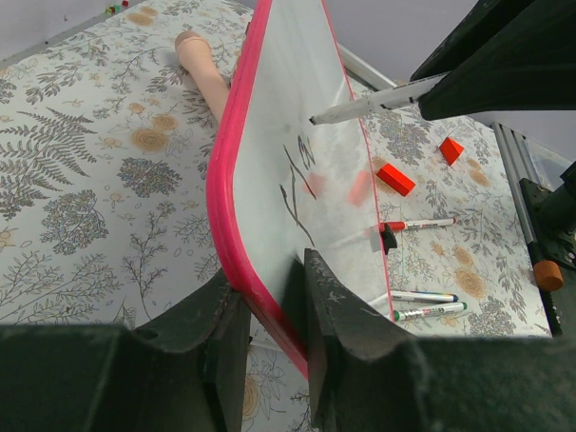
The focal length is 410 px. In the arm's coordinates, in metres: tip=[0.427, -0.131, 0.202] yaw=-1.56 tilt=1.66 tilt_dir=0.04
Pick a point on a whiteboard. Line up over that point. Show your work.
Whiteboard: at (292, 199)
Spot straight below the gripper: (275, 259)
Gap right in the picture ≈ 0.003 m
Gap up in the picture ≈ 0.022 m
Picture right, in the arm's axes = (cos(yaw), sin(yaw)) = (cos(-1.56), sin(-1.56)) = (0.011, -1.000)
Picture up, in the arm's axes = (-sin(yaw), cos(yaw)) = (1.000, 0.011)
Move = gap right × picture right + gap up × picture up = 0.003 × (0.011, -1.000) + 0.022 × (1.000, 0.011) = (0.022, -0.003) m
Target = tip + move = (0.427, -0.131) + (0.022, -0.003) = (0.449, -0.134) m
Distance to move = √(0.022² + (-0.003)²) = 0.022 m
Lined up before moving (within 0.02 m)? 0.022 ≥ 0.02, so no
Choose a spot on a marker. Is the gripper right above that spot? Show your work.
Marker: at (443, 308)
Spot straight below the gripper: (275, 259)
Gap right in the picture ≈ 0.249 m
Gap up in the picture ≈ 0.140 m (as if seen from straight overhead; perspective puts the point's pixel below the landing spot)
Picture right, in the arm's axes = (cos(yaw), sin(yaw)) = (cos(-1.56), sin(-1.56)) = (0.011, -1.000)
Picture up, in the arm's axes = (-sin(yaw), cos(yaw)) = (1.000, 0.011)
Move = gap right × picture right + gap up × picture up = 0.249 × (0.011, -1.000) + 0.140 × (1.000, 0.011) = (0.143, -0.247) m
Target = tip + move = (0.427, -0.131) + (0.143, -0.247) = (0.570, -0.378) m
Distance to move = √(0.143² + (-0.247)²) = 0.285 m
Lined up (within 0.02 m)? 0.285 ≥ 0.02, so no
